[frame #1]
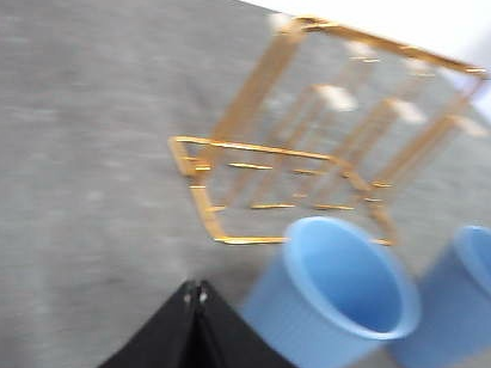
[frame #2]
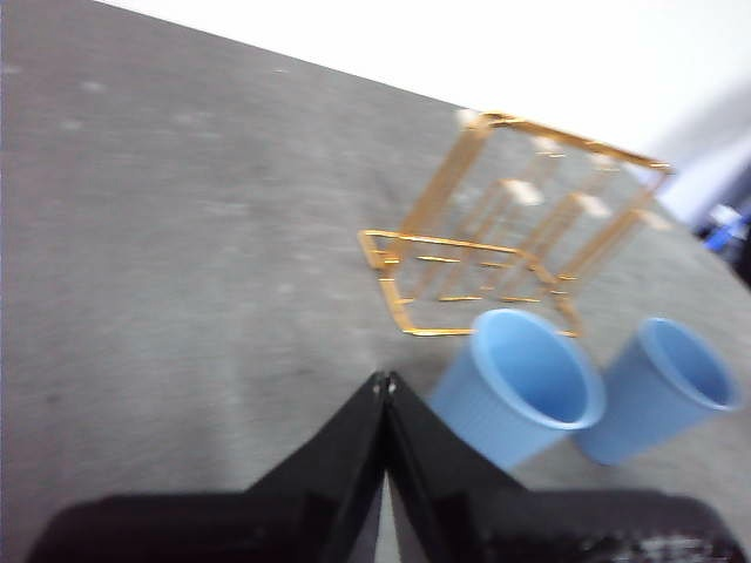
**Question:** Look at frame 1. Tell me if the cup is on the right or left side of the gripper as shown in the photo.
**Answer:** right

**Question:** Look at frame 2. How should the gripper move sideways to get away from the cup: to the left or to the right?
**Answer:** left

